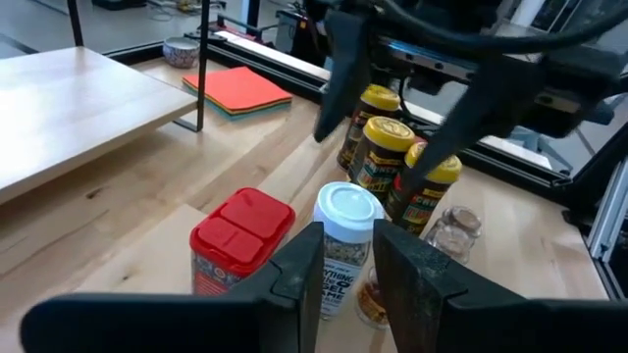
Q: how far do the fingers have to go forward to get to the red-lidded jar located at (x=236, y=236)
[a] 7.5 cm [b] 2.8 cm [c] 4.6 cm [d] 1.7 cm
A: a
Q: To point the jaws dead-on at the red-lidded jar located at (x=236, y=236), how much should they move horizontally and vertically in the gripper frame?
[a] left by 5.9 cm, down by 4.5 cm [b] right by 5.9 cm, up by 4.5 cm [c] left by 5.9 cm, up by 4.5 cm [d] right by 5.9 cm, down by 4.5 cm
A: a
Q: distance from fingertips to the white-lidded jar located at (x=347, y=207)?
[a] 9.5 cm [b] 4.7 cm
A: a
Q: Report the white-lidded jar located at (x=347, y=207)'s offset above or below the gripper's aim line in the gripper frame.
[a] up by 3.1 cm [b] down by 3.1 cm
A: b
